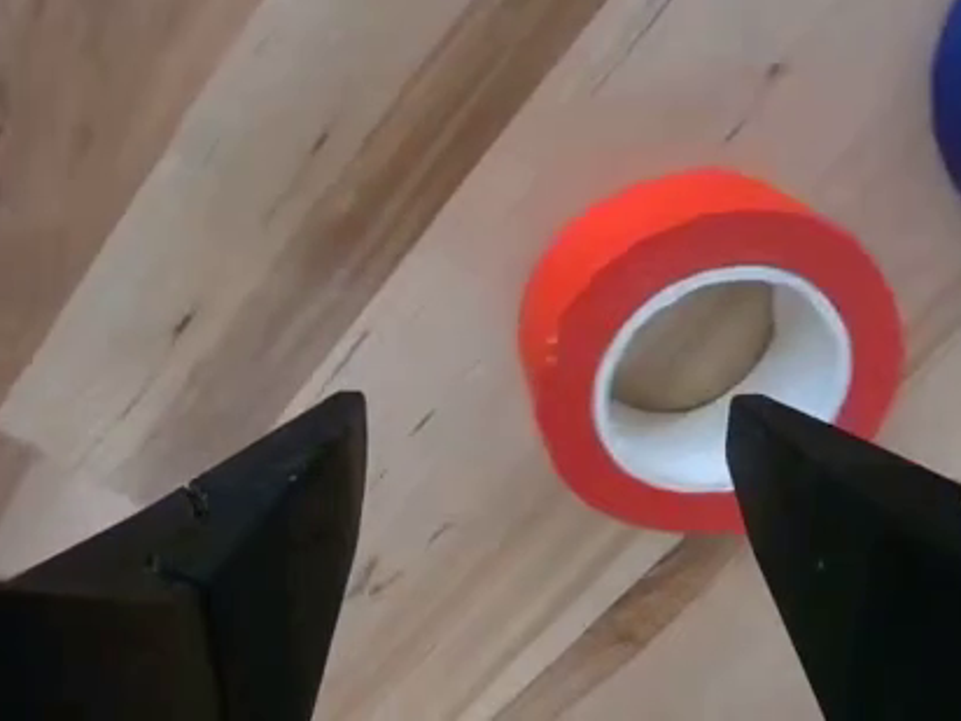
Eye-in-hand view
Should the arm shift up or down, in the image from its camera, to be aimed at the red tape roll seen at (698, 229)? Up
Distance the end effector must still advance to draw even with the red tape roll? 0.019 metres
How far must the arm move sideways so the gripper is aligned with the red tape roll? 0.024 metres to the right
